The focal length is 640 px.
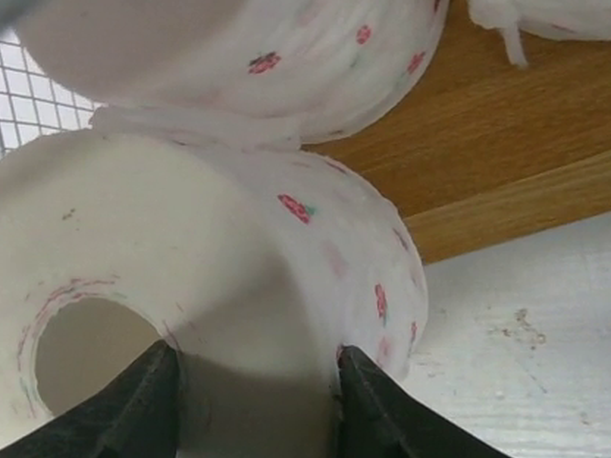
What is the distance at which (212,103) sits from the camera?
0.19 meters

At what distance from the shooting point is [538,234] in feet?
0.80

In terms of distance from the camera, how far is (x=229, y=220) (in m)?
0.12

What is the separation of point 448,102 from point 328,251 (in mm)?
128

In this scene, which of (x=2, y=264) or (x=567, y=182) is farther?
(x=567, y=182)

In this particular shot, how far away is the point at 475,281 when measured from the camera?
255mm

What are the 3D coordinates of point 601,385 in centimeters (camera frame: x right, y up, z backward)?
(10.8, -5.7, -23.4)

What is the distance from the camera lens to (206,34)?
0.537ft

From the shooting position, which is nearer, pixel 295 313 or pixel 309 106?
pixel 295 313

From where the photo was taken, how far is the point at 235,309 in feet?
0.41

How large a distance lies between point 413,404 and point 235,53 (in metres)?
0.11

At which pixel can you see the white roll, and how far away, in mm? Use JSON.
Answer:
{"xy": [238, 262], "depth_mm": 124}

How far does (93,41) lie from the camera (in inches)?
6.95

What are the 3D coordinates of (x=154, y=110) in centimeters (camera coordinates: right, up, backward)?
(-4.0, 3.1, -17.1)

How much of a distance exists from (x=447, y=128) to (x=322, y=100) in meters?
0.06

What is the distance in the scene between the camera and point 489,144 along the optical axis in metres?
0.24

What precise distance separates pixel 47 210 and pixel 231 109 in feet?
0.24
